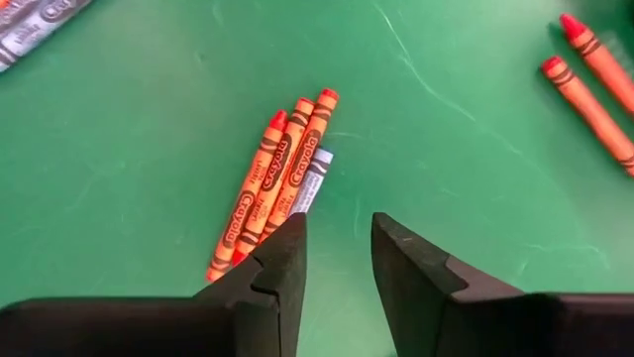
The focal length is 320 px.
you're the gripper. is the white-wrapped crayon @ (322, 158) less than 9.1 cm from your fingertips? Answer yes or no.
yes
